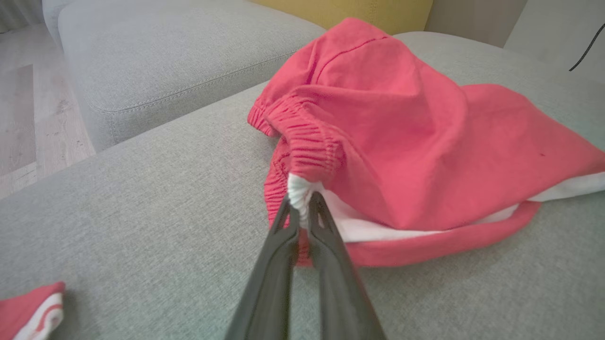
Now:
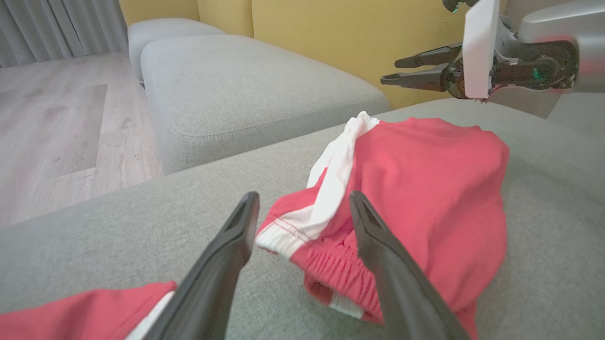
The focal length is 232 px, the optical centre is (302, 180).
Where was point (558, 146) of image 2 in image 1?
[504, 72]
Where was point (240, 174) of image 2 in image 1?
[155, 147]
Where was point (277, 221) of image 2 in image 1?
moved
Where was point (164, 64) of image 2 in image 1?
[79, 30]
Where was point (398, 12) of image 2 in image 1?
out of view
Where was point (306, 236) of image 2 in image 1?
moved
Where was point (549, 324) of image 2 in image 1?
[471, 262]
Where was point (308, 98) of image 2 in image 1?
[246, 49]
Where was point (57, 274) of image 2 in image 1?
out of view
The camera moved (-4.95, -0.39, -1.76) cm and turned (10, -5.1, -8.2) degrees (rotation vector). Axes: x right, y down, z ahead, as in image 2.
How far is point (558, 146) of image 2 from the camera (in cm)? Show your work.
Match in image 1: (504, 72)
Lens distortion: too large to triangulate
Depth ≈ 31.7 cm
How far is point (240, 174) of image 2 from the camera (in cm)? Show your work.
Match in image 1: (155, 147)
Lens distortion: small
Without the rotation = (155, 147) rotated by (-10, 5.1, 8.2) degrees = (187, 170)
Shift in x = 187 - 240 = -53 px
Pixels from centre = 187 - 302 = -115 px
Depth = (focal length × move right - pixels from centre × move ahead) / shift = (232 × (-4.95) - (-115) × (-1.76)) / (-53) = (-1148.4 - 202.4) / (-53) = -1350.8 / (-53) = 25.5 cm
